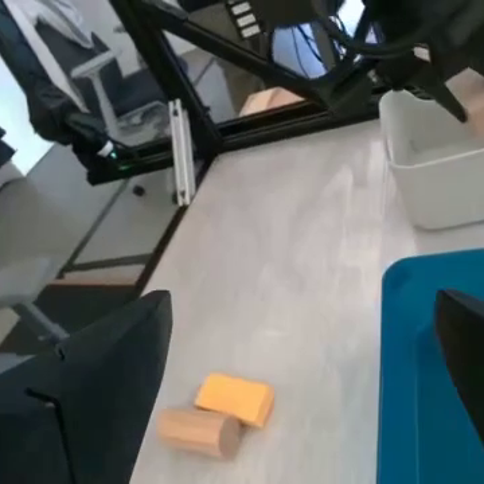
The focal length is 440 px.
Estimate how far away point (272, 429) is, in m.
0.327
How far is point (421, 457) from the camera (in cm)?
27.2
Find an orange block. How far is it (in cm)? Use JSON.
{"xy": [230, 395], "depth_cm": 34.5}
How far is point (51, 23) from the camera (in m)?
2.404
